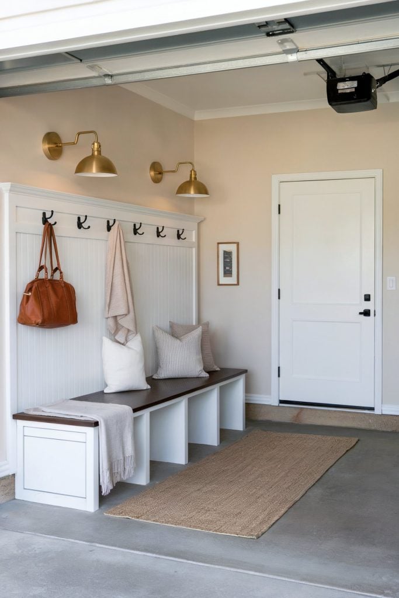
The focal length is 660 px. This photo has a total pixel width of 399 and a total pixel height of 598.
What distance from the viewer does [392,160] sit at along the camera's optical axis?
5656mm

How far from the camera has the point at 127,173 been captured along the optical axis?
205 inches

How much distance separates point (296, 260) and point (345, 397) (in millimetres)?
1293

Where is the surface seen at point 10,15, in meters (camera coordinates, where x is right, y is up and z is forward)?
(-0.81, 1.22, 2.83)

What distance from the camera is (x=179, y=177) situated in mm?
6059

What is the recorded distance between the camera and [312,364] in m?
5.95

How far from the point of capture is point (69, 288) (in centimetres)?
414

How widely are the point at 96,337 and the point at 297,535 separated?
2003mm

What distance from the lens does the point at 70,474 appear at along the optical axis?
12.3ft

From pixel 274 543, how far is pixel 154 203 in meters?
3.17

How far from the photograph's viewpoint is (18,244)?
3955 mm

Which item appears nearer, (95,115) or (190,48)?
(190,48)

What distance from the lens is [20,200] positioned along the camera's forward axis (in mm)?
3926

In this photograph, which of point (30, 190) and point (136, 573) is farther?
point (30, 190)

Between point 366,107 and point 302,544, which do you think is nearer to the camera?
point 302,544

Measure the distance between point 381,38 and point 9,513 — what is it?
308cm

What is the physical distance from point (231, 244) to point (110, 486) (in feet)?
10.0

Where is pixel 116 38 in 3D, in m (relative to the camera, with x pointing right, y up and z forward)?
(-0.35, 1.10, 2.78)

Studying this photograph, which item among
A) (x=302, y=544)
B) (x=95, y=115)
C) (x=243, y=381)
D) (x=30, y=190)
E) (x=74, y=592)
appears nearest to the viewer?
(x=74, y=592)

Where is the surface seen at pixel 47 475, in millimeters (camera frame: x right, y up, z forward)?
(-883, -1020, 3828)

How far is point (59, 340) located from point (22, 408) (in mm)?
522

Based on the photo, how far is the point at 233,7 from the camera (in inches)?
98.0

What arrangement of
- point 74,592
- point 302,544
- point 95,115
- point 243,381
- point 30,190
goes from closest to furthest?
point 74,592, point 302,544, point 30,190, point 95,115, point 243,381
